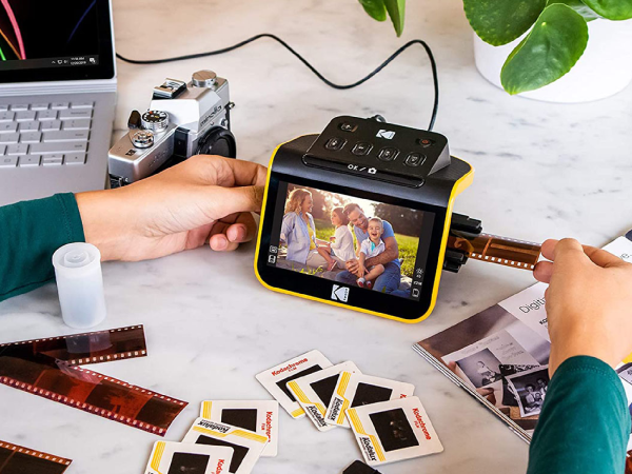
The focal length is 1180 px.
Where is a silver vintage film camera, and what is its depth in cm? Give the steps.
Pixel: (175, 129)
Edge pixels: (110, 172), (228, 93)
Size in the image = √((228 − 110)² + (172 − 93)²) = 142 px
True size ≈ 10.7 cm
Depth = focal length × true size ÷ size in the image = 1180 × 10.7 ÷ 142 = 88.9 cm
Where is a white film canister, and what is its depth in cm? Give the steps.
Pixel: (80, 284)
Edge pixels: (75, 242), (85, 328)
Size in the image = √((85 − 75)² + (328 − 242)²) = 87 px
True size ≈ 5.9 cm
Depth = focal length × true size ÷ size in the image = 1180 × 5.9 ÷ 87 = 80.0 cm
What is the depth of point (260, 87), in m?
1.09
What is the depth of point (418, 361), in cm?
80.7
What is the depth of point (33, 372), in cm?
77.9
